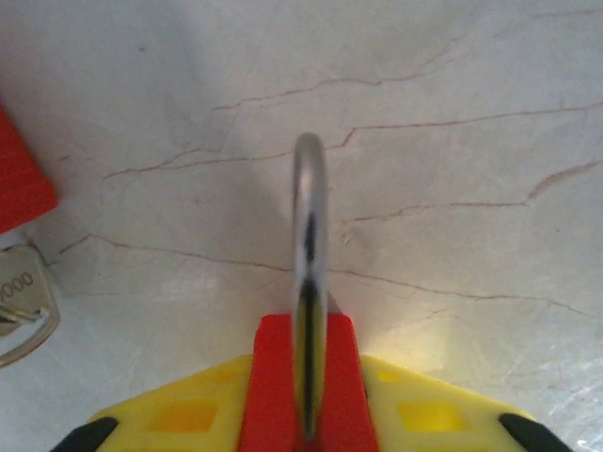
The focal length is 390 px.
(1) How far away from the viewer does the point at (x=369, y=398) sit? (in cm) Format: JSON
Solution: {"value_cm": 7.0}
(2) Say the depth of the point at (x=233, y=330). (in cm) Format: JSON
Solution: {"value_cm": 9.2}
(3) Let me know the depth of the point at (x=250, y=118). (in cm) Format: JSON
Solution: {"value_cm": 7.1}
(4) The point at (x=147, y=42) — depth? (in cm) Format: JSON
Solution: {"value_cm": 6.8}
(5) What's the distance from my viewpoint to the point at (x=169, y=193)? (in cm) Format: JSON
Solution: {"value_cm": 7.9}
